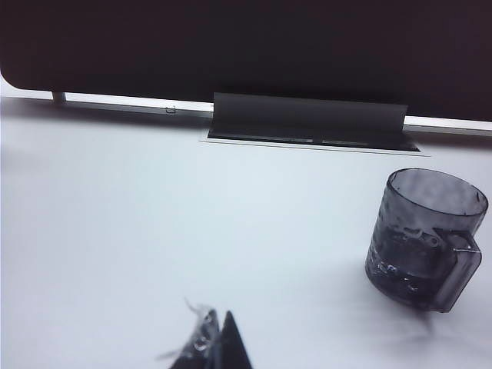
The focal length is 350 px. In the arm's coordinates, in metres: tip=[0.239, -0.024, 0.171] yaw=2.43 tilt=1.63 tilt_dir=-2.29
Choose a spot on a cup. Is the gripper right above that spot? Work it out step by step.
Cup: pixel (427, 237)
Where the gripper would land: below the image
Offset right in the image: about 0.146 m
Offset up in the image: about 0.159 m
Image right, in the arm's axes = (cos(yaw), sin(yaw)) = (cos(2.43), sin(2.43)) = (-0.757, 0.653)
Image up, in the arm's axes = (-sin(yaw), cos(yaw)) = (-0.653, -0.757)
Move = offset right * image right + offset up * image up = 0.146 * (-0.757, 0.653) + 0.159 * (-0.653, -0.757) = (-0.214, -0.025) m
Target = tip + move = (0.239, -0.024) + (-0.214, -0.025) = (0.025, -0.049) m
Distance to move = sqrt((-0.214)^2 + (-0.025)^2) = 0.215 m
Lined up (within 0.02 m)? 0.215 >= 0.02, so no
